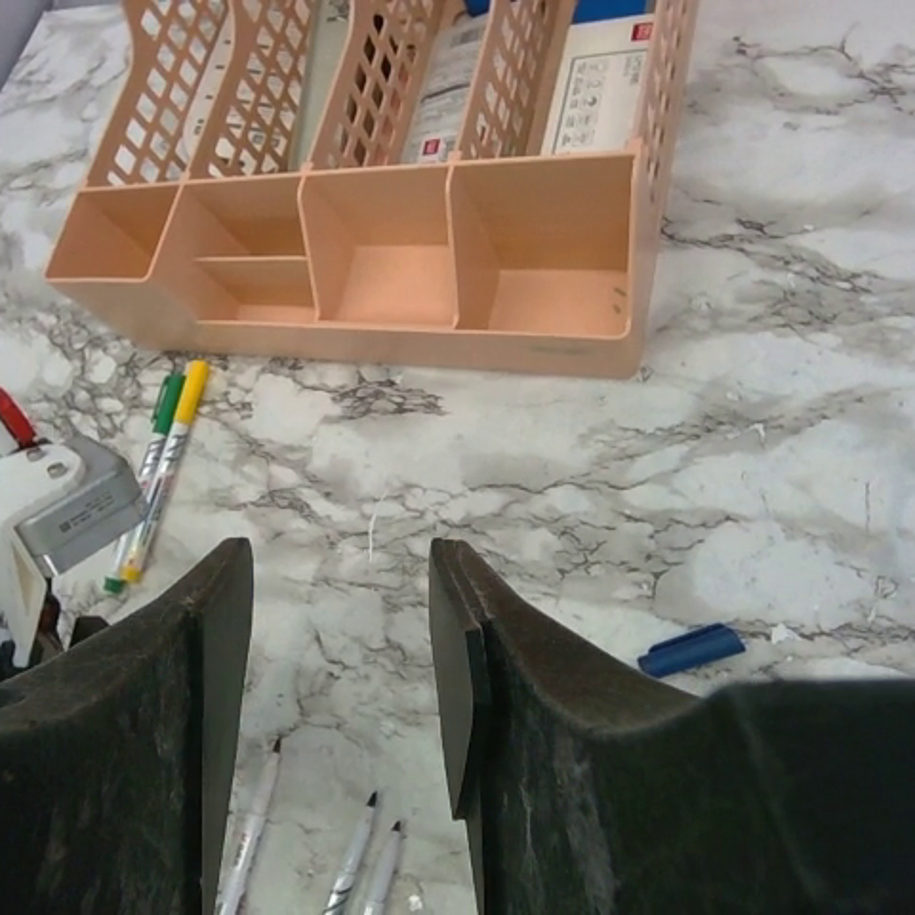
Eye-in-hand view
> If the yellow-capped pen seen at (195, 372) were knocked straight sideways toward the farther of the photo's left and right edges, which edge would it head for, right or left?
right
> If the photo were flipped horizontally, which side would the yellow-capped pen seen at (195, 372) be on, left or right?
right
